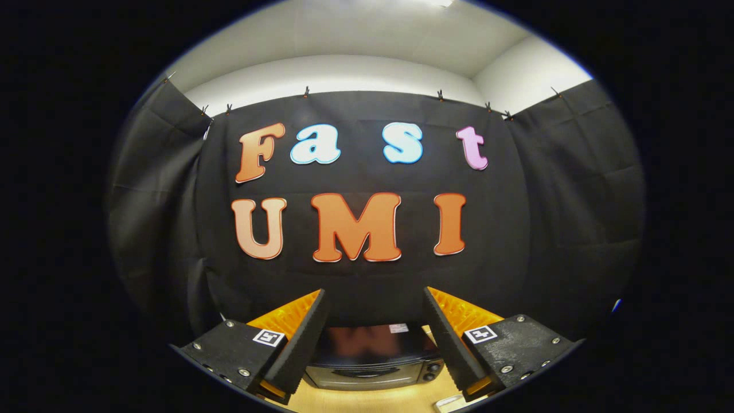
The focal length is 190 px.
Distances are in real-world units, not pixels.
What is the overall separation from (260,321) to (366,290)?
664 millimetres

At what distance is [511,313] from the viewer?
0.72m

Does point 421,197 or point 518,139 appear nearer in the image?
point 421,197

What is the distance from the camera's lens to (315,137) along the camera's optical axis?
749mm

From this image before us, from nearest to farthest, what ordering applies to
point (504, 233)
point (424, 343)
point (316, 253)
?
1. point (424, 343)
2. point (316, 253)
3. point (504, 233)

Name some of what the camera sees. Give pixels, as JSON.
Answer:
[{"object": "light wooden table", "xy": [373, 399]}, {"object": "toaster oven", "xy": [374, 365]}]

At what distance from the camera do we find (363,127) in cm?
77.3

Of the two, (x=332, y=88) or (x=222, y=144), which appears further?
(x=332, y=88)

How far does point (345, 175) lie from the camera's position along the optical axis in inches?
28.55

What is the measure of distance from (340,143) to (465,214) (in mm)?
648

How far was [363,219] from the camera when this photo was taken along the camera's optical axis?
27.48 inches

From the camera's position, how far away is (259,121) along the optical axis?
0.74 meters

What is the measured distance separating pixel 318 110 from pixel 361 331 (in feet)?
3.47

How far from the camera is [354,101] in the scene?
798 mm

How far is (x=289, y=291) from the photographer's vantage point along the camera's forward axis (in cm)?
67.3

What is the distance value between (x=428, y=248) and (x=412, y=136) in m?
0.57

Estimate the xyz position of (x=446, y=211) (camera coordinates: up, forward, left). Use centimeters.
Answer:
(1.3, 74.8, -31.0)

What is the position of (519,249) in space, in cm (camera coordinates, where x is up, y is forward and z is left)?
(-22.2, 77.3, -80.0)
